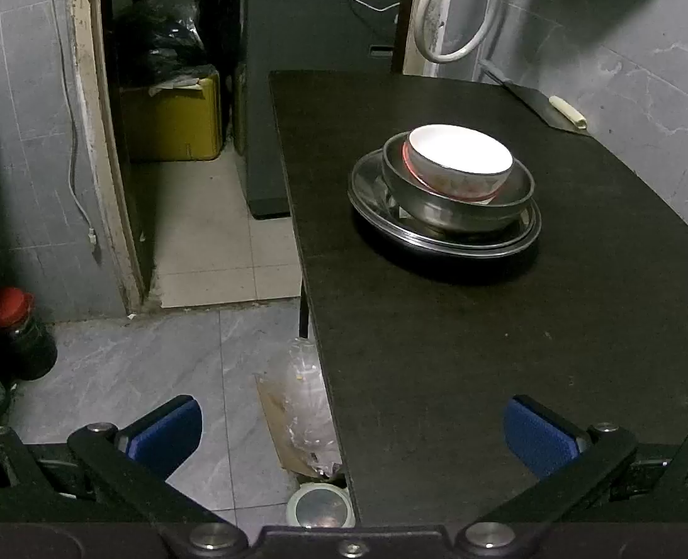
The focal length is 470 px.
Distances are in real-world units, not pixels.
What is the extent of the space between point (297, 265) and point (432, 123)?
3.179 feet

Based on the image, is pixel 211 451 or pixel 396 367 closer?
pixel 396 367

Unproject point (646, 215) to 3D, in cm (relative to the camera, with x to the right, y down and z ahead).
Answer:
(36.4, -7.8, 48.0)

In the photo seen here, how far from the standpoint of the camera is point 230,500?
0.914 metres

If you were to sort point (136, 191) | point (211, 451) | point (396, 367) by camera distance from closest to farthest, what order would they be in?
1. point (396, 367)
2. point (211, 451)
3. point (136, 191)

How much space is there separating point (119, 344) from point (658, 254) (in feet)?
4.105

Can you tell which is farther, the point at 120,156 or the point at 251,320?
the point at 251,320

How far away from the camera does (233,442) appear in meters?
1.024

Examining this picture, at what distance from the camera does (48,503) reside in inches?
2.29

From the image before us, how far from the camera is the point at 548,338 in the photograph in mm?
315

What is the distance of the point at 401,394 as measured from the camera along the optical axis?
0.271 m

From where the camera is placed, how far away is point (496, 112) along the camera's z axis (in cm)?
65.4

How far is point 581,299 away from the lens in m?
0.352

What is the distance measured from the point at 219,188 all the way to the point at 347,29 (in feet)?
2.742

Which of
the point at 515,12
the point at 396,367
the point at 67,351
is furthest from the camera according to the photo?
the point at 67,351

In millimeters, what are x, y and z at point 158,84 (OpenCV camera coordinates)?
(-722, -758, 1613)

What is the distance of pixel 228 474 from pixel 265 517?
0.433 ft

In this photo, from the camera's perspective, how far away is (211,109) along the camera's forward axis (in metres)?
1.753

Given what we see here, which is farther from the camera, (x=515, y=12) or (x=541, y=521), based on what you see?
(x=515, y=12)

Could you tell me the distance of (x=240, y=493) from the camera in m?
0.931

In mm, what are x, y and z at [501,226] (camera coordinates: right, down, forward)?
(124, -42, 354)

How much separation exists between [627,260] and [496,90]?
0.467 m

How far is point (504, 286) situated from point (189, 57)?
1.715 meters
